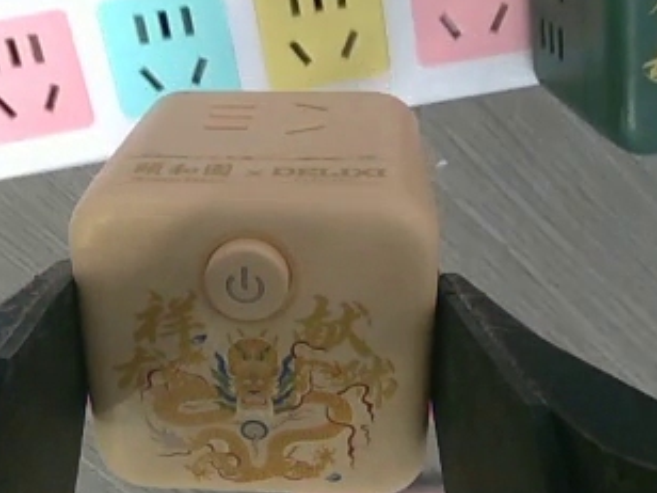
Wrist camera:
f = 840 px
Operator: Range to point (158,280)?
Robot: 0.123 metres
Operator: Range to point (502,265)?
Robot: 0.297 metres
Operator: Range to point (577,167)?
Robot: 0.283 metres
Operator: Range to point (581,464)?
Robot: 0.072 metres
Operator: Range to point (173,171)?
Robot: 0.124 metres
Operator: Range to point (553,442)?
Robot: 0.079 metres
